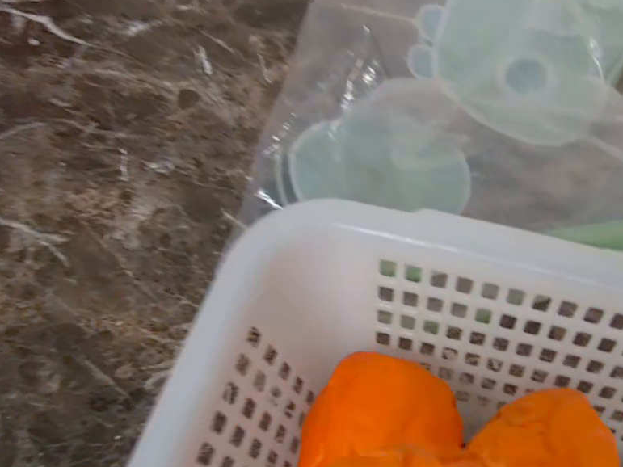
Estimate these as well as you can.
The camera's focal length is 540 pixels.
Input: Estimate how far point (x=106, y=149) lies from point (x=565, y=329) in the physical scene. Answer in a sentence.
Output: The distance from point (x=565, y=329) to point (x=106, y=149) is 308 mm.
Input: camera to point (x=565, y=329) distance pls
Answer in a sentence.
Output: Measured from the camera, point (x=565, y=329) is 200 mm away.
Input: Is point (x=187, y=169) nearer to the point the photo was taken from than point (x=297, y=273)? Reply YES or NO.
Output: NO
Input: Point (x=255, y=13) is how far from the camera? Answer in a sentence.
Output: Along the camera's viewing axis, point (x=255, y=13) is 455 mm out.
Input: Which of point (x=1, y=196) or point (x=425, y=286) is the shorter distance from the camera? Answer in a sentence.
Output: For point (x=1, y=196) versus point (x=425, y=286), closer to the camera is point (x=425, y=286).
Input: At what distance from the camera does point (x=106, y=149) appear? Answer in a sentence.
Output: The distance from the camera to point (x=106, y=149) is 394 mm.
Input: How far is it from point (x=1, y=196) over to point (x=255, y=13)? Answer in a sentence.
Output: Measured point to point, point (x=1, y=196) and point (x=255, y=13) are 210 mm apart.
